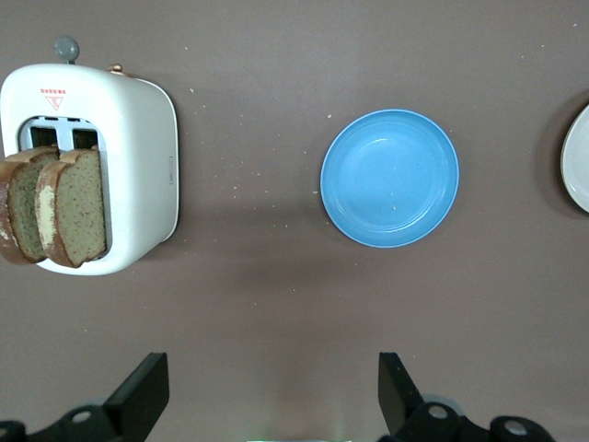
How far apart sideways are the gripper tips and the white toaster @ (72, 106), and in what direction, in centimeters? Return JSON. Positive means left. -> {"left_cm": 21.0}
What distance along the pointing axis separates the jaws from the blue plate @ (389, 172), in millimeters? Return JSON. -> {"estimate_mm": 368}
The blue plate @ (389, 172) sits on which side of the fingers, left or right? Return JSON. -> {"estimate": "right"}
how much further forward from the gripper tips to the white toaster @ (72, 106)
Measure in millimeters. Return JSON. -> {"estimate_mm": 196}
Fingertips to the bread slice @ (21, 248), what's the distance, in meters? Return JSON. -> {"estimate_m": 0.286}
